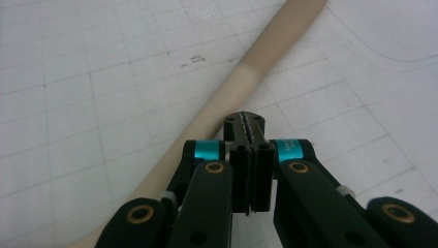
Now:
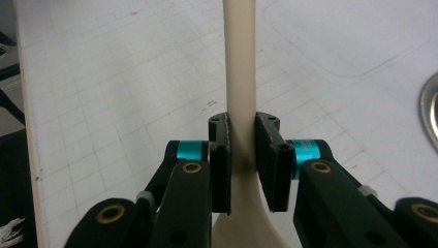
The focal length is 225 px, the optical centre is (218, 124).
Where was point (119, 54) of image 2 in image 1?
out of view
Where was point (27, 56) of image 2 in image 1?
out of view
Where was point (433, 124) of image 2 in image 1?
out of view
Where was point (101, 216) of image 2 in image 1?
on the gripper
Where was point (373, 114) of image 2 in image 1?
[431, 117]
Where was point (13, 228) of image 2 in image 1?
out of view
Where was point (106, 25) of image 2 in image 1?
out of view
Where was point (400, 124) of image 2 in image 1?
out of view
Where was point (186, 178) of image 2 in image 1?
on the gripper
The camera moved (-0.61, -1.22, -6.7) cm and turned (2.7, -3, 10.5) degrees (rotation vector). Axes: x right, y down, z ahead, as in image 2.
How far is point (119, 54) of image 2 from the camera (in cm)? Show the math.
Same point in image 1: out of view, so can't triangulate
Estimated depth ≈ 25.6 cm
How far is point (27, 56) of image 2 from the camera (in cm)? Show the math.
Same point in image 1: out of view, so can't triangulate
Estimated depth ≈ 27.2 cm
